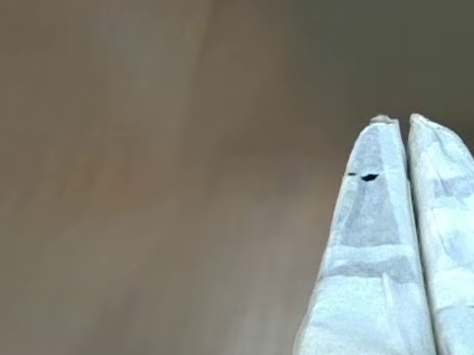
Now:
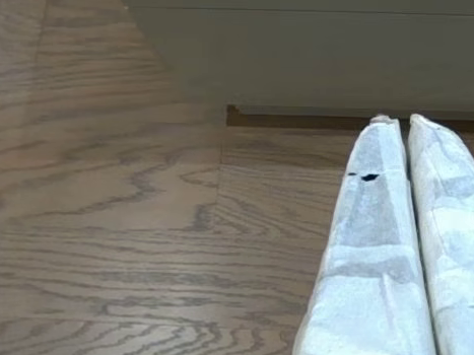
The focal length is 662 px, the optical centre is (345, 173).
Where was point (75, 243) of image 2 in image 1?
[221, 249]
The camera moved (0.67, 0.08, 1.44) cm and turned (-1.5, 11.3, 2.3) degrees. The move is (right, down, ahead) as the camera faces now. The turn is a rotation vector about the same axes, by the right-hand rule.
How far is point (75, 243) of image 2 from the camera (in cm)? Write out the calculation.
Same point in image 1: (221, 249)
Lens distortion: small
Without the rotation = (221, 249) rotated by (1.5, -11.3, -2.3) degrees = (82, 243)
Shift in x = 82 − 75 = 7 px, too small to triangulate
Depth ≈ 94.5 cm
